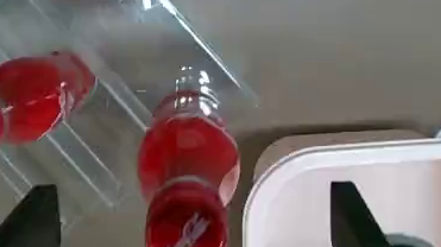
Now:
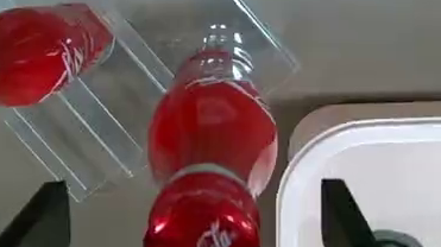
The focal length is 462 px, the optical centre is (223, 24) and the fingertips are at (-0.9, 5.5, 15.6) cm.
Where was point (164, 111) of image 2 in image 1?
[150, 140]
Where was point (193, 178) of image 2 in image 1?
[178, 185]
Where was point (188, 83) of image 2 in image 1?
[168, 118]
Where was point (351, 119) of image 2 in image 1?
[307, 146]
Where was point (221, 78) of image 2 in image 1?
[195, 114]
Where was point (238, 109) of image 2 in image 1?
[209, 137]
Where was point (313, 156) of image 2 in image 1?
[274, 178]
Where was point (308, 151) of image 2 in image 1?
[269, 174]
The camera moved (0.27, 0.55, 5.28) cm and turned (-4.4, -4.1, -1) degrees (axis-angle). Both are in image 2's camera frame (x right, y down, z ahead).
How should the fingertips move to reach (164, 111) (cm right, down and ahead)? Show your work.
Match in image 1: (150, 140)
Lens distortion: small
Corrected for the turn = (150, 140) rotated by (4.4, 4.1, 1) degrees = (183, 101)
Shift in x = 183 − 164 = 19 px
Pixels from centre = 183 − 223 = -40 px
Depth = (focal length × move right − pixels from centre × move ahead) / shift = (462 × 0.27 − (-40) × 5.28) / 19 = (124.74 − (-211.2)) / 19 = 335.94 / 19 = 17.7 cm
Right of the camera = (x − centre x) × depth / focal length = (164 − 223) × 17.7 / 462 = -2.3 cm
Down from the camera = (y − centre y) × depth / focal length = (111 − 24) × 17.7 / 462 = 3.3 cm
From the fingertips = (right, down, depth) − fingertips = (-2.3, 3.3, 17.7) − (-0.9, 5.5, 15.6) = (-1.4, -2.2, 2.1) cm
Would the fingertips close on that exact spot? no
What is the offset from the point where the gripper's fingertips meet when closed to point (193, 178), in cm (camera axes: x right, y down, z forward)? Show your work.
Match in image 1: (178, 185)
Lens distortion: small
Corrected for the turn = (178, 185) rotated by (4.4, 4.1, 1) degrees = (209, 145)
Shift in y = 145 − 178 = -33 px
Pixels from centre = 145 − 24 = 121 px
Depth = (focal length × move down − pixels from centre × move ahead) / shift = (462 × 0.55 − 121 × 5.28) / (-33) = (254.1 − 638.88) / (-33) = -384.78 / (-33) = 11.7 cm
Right of the camera = (x − centre x) × depth / focal length = (193 − 223) × 11.7 / 462 = -0.8 cm
Down from the camera = (y − centre y) × depth / focal length = (178 − 24) × 11.7 / 462 = 3.9 cm
From the fingertips = (right, down, depth) − fingertips = (-0.8, 3.9, 11.7) − (-0.9, 5.5, 15.6) = (0.1, -1.6, -3.9) cm
Would the fingertips close on that exact spot? no
